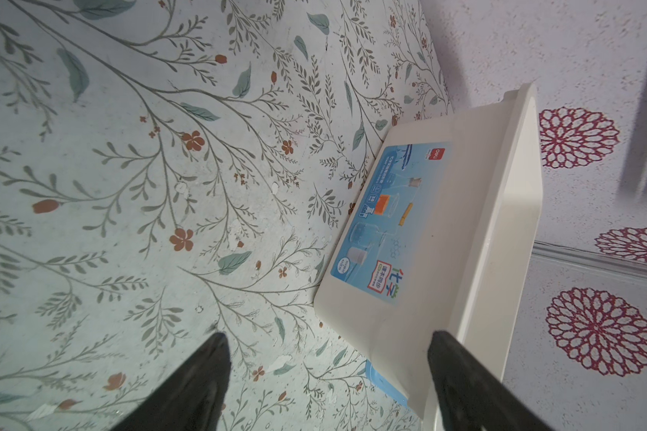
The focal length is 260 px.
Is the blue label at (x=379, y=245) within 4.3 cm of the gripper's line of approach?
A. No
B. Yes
A. No
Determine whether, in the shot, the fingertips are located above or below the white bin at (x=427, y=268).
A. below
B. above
A. below
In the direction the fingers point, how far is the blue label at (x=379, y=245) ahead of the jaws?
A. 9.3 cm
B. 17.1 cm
B. 17.1 cm
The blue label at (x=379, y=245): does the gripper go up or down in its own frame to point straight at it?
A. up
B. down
B. down
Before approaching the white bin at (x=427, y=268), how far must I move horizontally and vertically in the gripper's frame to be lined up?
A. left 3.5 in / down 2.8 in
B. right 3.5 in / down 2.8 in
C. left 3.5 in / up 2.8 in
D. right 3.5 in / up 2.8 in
B. right 3.5 in / down 2.8 in
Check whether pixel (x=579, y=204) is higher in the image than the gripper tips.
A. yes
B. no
A. yes
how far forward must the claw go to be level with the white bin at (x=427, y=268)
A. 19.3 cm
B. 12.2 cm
B. 12.2 cm
